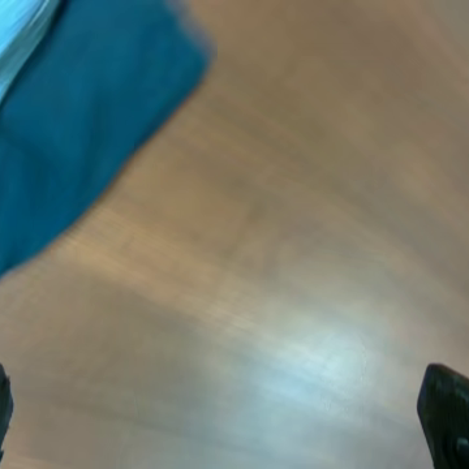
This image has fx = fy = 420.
<question>What is the up/down distance the TCP must travel in the tool frame to align with the navy cloth seen at (115, 67) in inches? No need to be exact. Just the number. Use signs: + is up.</question>
<answer>2</answer>
<question>Should you shift left or right to be lined up with the navy cloth seen at (115, 67)?</question>
<answer>left</answer>
<question>How far ahead of the fingertips is the navy cloth seen at (115, 67), measured along the gripper's pointing direction in inches? No need to be exact. Just the number.</question>
<answer>8</answer>
